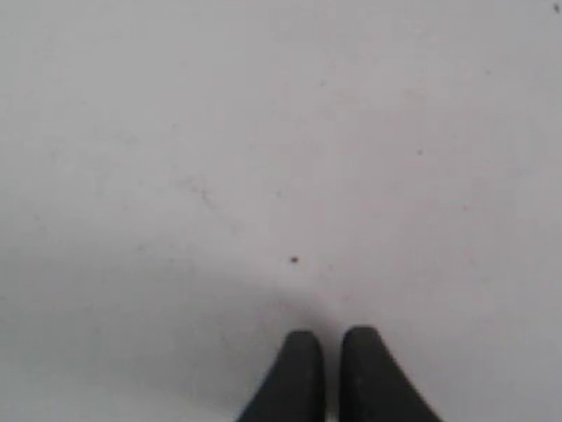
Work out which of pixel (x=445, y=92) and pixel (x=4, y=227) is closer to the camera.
Looks like pixel (x=445, y=92).
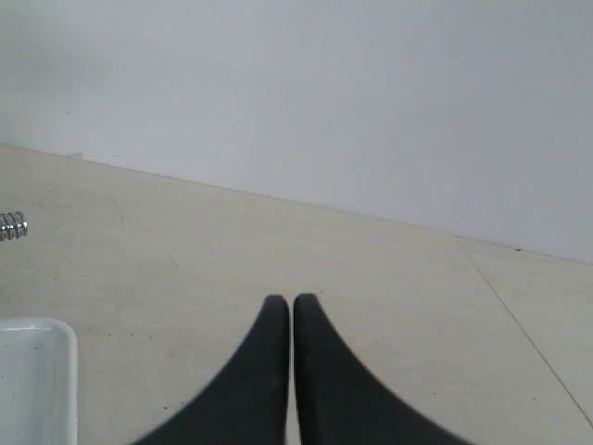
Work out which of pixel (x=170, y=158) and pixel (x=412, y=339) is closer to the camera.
Looks like pixel (x=412, y=339).
